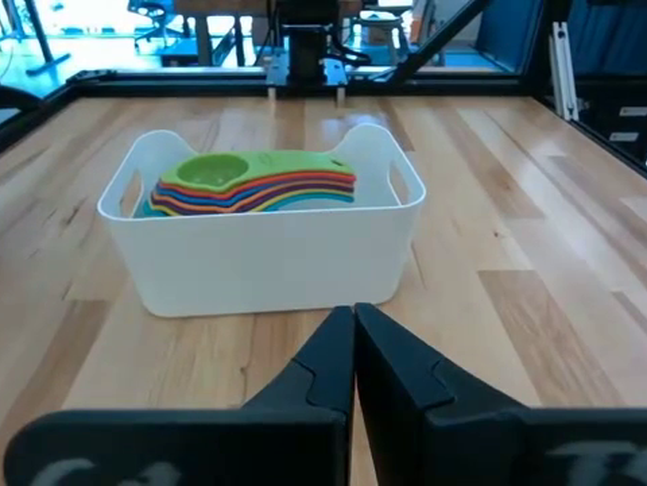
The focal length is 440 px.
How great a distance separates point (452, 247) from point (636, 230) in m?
0.177

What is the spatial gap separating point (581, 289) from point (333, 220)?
204mm

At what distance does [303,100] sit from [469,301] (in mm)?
507

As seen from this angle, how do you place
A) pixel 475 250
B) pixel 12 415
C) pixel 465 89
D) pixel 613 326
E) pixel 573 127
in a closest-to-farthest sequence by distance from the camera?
pixel 12 415 < pixel 613 326 < pixel 475 250 < pixel 573 127 < pixel 465 89

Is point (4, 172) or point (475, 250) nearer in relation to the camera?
point (475, 250)

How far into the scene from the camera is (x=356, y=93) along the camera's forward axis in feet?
2.429

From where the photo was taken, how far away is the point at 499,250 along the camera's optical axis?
36.9cm

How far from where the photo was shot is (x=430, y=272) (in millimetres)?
344

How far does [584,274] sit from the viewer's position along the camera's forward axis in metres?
0.345

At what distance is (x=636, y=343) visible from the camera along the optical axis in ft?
0.933

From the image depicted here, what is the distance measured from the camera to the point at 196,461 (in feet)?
0.117

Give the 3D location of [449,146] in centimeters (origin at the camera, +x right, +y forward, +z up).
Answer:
(16.1, 56.4, 12.3)

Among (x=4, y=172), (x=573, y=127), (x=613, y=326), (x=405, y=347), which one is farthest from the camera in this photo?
(x=573, y=127)

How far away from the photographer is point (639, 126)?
76.5 cm

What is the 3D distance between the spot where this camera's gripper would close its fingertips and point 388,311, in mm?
202

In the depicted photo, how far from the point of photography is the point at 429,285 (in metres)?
0.329

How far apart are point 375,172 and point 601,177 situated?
0.956ft

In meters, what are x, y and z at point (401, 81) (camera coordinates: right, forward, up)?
(0.128, 0.731, 0.268)

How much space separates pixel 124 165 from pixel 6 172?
295mm

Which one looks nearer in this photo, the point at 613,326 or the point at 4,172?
the point at 613,326

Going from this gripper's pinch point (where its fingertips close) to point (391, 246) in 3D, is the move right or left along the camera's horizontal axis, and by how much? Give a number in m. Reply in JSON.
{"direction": "right", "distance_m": 0.036}

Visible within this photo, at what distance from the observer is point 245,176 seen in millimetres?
299

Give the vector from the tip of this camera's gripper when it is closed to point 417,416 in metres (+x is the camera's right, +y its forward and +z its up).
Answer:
(0.006, -0.050, -0.004)

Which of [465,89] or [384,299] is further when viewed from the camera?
[465,89]

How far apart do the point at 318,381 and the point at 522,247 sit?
351mm

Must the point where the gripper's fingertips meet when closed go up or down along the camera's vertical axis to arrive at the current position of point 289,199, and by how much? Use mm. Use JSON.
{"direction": "up", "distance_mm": 51}

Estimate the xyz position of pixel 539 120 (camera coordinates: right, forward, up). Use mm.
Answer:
(321, 657, 181)
